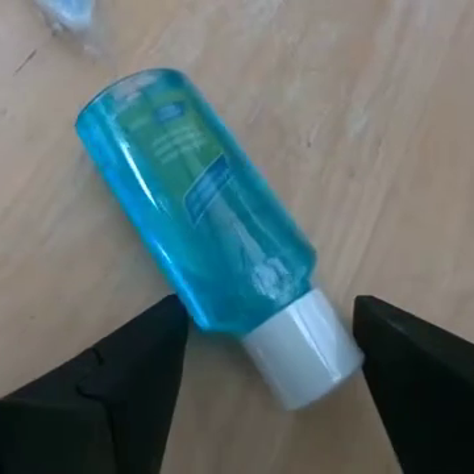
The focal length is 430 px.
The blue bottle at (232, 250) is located 0.021 m from the end effector's fingertips.
